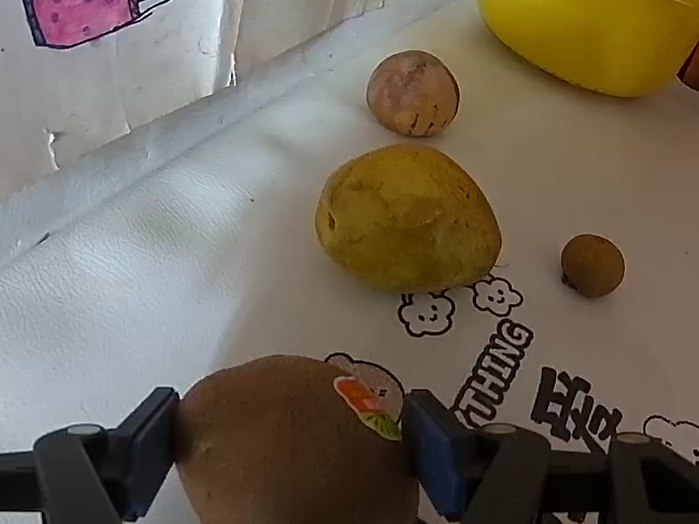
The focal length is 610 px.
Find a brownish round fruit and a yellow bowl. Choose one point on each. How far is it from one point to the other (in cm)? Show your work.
Brownish round fruit: pixel (283, 474), depth ≈ 11.8 cm
Yellow bowl: pixel (584, 28), depth ≈ 34.4 cm
Gap across the image ≈ 27.2 cm
Depth gap = 34.4 - 11.8 = 22.6 cm
Straight-line distance = √(gap across the image² + depth gap²) = √(27.2² + 22.6²) = 35.4 cm
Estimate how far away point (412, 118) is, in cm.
30.2
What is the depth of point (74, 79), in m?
0.190
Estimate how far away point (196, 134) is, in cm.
27.3
